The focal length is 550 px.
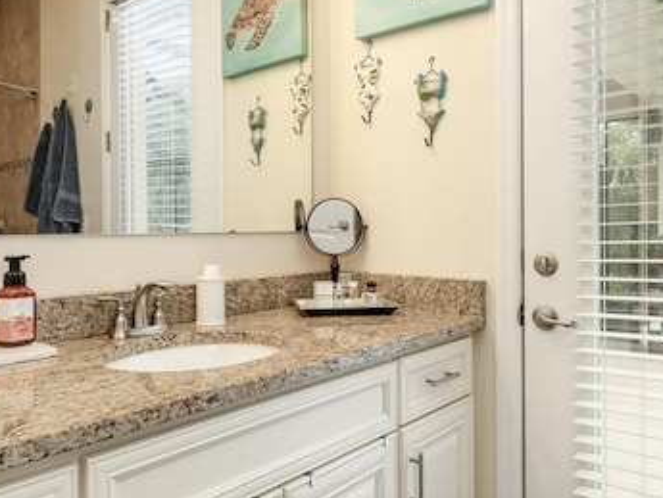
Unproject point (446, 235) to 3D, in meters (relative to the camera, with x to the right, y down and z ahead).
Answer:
(0.34, -0.04, 1.63)

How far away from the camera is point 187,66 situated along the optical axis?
1.53 meters

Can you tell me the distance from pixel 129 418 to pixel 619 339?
1.10 m

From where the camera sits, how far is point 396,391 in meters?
1.26

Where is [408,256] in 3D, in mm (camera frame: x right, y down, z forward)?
(235, 22, 1714)

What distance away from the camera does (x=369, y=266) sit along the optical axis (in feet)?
5.95

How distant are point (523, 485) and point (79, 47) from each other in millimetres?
1574

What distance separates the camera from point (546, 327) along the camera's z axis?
1.43 metres

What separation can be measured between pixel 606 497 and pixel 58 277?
1.36 meters

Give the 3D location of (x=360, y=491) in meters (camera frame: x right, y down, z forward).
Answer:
(0.06, 0.49, 1.15)

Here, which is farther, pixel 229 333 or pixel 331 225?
pixel 331 225

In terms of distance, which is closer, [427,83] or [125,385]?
[125,385]

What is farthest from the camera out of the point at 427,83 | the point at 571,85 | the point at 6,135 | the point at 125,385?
the point at 427,83

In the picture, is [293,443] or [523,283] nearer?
[293,443]

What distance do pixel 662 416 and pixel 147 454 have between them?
108cm

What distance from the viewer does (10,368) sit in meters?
0.98

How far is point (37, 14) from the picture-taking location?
3.98 feet

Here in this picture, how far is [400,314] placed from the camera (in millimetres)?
1597

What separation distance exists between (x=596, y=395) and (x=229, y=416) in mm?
916

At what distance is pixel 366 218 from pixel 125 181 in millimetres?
773

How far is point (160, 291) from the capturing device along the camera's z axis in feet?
4.50

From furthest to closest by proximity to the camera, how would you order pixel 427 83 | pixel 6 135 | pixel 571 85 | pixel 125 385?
pixel 427 83 → pixel 571 85 → pixel 6 135 → pixel 125 385

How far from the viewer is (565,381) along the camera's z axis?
4.64ft
